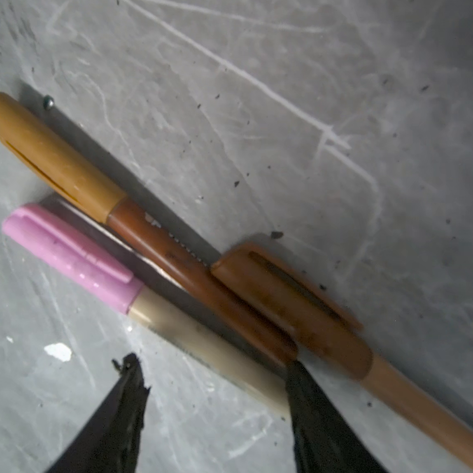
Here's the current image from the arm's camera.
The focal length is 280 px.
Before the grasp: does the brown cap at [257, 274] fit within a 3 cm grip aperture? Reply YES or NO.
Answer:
YES
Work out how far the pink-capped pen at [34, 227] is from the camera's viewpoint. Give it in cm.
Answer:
About 10.3 cm.
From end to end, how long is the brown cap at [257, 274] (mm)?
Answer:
That's around 56 mm.
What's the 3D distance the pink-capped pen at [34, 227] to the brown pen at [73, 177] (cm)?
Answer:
Estimated: 2.5 cm.
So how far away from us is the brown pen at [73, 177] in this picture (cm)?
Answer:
Its depth is about 9.6 cm.
